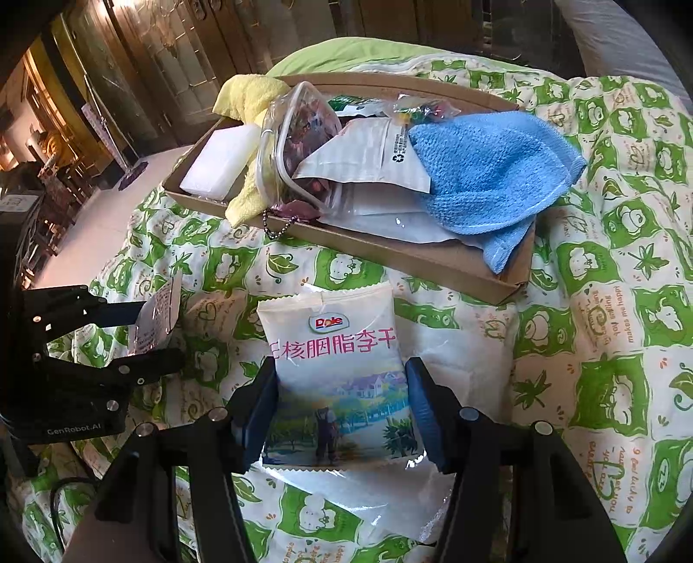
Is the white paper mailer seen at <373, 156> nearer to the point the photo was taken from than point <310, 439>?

no

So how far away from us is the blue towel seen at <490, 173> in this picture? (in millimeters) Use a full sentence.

The blue towel seen at <490, 173> lies at roughly 125 mm from the camera.

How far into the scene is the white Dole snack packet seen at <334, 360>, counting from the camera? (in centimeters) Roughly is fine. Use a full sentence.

In this image, the depth of the white Dole snack packet seen at <334, 360> is roughly 11 cm.

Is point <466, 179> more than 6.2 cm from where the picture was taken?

yes

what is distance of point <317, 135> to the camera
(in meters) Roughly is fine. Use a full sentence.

In camera coordinates, point <317, 135> has a depth of 0.16 m.

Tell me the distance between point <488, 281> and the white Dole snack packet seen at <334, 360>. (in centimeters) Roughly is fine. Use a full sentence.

The distance from point <488, 281> to the white Dole snack packet seen at <334, 360> is 9 cm.

